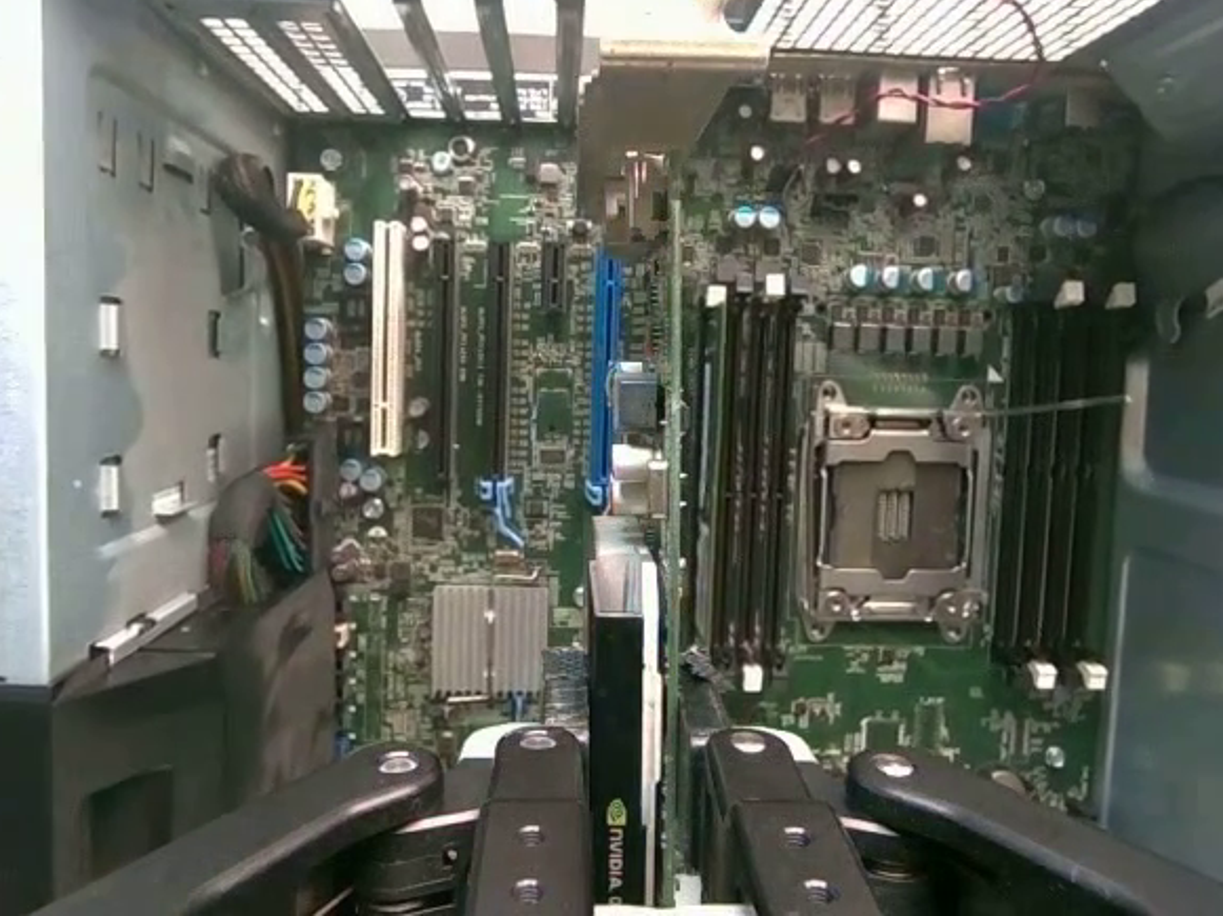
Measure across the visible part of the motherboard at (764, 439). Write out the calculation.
True size ≈ 31.3 cm
Edges: (318, 422), (1113, 453)
Apparent size = √((1113 − 318)² + (453 − 422)²) = 796 px
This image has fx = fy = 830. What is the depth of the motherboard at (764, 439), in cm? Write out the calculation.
Depth = focal length × true size / apparent size = 830 × 31.3 / 796 = 32.6 cm
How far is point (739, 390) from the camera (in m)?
0.320
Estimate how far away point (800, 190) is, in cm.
31.7
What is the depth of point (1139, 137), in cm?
31.6
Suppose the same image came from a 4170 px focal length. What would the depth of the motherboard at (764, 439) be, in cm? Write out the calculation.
Depth = focal length × true size / apparent size = 4170 × 31.3 / 796 = 164.0 cm
